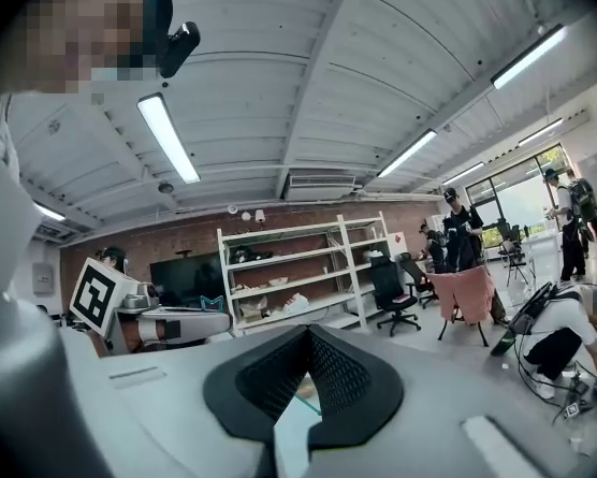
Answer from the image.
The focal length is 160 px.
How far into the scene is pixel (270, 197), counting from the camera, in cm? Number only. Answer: 331.2
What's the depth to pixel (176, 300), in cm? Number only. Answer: 202.9
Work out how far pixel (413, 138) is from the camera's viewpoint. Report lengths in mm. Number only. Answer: 1985
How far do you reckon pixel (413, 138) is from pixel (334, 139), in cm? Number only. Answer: 130.4
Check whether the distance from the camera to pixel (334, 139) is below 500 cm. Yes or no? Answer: Yes
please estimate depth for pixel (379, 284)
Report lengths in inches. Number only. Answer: 90.9
